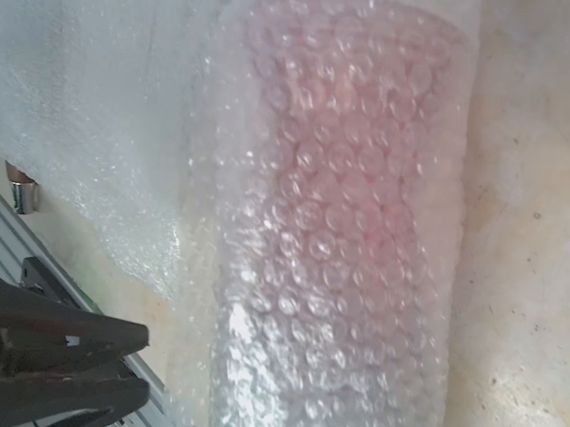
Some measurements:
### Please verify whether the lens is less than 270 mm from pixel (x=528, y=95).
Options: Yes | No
Yes

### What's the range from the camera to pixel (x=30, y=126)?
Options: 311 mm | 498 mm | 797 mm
498 mm

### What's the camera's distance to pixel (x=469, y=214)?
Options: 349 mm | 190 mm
190 mm

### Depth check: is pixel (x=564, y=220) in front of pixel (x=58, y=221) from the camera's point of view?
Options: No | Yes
Yes

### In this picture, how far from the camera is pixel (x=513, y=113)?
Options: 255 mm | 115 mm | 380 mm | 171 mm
171 mm

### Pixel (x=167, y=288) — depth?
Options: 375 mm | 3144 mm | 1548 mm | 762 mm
375 mm

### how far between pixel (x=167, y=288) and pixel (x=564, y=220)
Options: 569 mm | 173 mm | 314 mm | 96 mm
314 mm

